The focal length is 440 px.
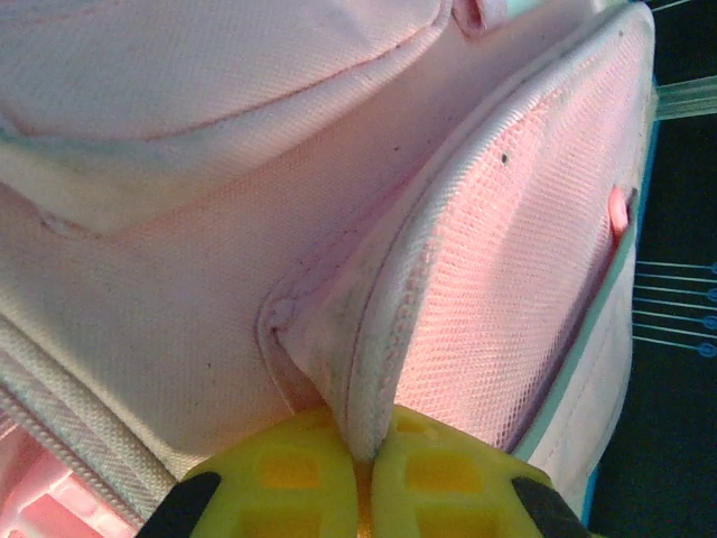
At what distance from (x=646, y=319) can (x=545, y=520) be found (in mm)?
679

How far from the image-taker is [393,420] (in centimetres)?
8.0

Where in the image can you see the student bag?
(224,224)

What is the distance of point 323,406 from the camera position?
8.6 cm

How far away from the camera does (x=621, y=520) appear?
22.17 inches

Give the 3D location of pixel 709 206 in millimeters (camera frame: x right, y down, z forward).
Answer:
(489, -86, 600)

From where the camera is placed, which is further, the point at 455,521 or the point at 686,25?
the point at 686,25

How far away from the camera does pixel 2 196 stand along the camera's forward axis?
0.258ft

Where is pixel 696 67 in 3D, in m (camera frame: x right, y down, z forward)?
(0.474, -0.281, 0.606)

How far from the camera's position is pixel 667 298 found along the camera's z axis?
1.975 feet

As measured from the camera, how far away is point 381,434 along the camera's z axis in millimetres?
73

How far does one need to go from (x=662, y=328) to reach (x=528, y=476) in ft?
2.183

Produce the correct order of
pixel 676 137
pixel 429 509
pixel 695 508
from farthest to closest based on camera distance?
1. pixel 676 137
2. pixel 695 508
3. pixel 429 509

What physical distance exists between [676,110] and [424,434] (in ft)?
2.522

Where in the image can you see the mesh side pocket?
(504, 258)

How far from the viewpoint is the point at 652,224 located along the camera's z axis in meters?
0.641

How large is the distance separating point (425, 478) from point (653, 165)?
0.769 metres

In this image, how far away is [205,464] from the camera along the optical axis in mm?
66

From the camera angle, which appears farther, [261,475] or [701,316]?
[701,316]
